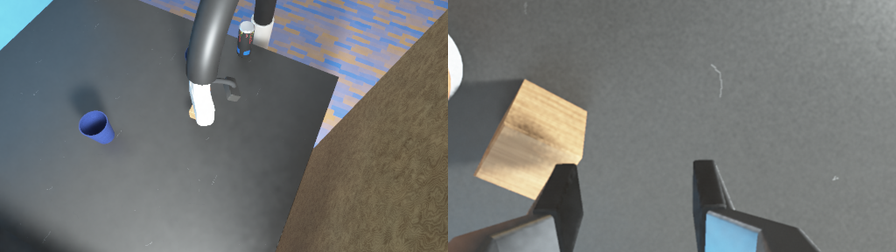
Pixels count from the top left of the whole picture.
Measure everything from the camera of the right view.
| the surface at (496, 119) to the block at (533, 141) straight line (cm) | 5.3 |
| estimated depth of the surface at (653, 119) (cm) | 20.4 |
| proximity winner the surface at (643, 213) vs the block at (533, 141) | block at (533, 141) |
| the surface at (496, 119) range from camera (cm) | 19.0 |
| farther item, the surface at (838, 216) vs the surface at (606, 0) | surface at (838, 216) |
